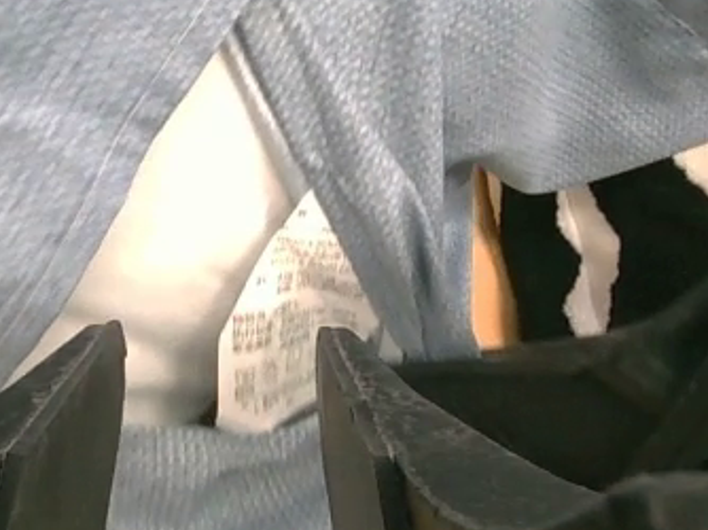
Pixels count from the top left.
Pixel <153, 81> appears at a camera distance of 171 millimetres.
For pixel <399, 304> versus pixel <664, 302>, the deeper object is pixel <664, 302>.
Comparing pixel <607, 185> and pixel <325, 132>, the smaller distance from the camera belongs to pixel <325, 132>.
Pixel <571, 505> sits 73 millimetres from the camera.
